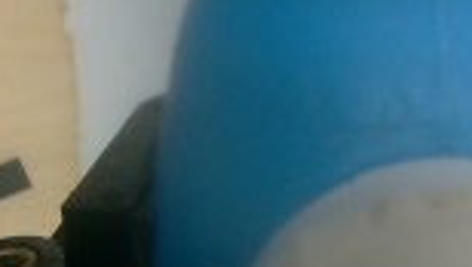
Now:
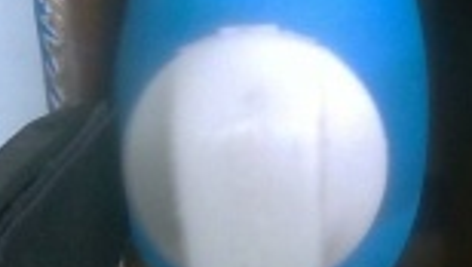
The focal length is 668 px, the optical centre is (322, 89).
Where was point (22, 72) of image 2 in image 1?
[169, 19]
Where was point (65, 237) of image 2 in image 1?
on the gripper
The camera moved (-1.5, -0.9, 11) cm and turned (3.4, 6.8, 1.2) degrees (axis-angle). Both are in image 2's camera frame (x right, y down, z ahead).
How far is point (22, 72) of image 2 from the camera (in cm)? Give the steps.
In image 1: (169, 19)
Lens distortion: small
Corrected for the turn = (169, 19) rotated by (-3.4, -6.8, -1.2) degrees = (83, 61)
Shift in x = 83 - 22 = 61 px
Pixels from centre = 83 - 322 = -239 px
Depth = (focal length * move right - pixels from centre * move ahead) / shift = (668 * (-1.5) - (-239) * 11) / 61 = (-1002 - (-2629)) / 61 = 1627 / 61 = 26.7 cm
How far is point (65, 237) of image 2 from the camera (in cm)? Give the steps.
In image 1: it moves with the camera, so can't triangulate
Depth: about 7.5 cm
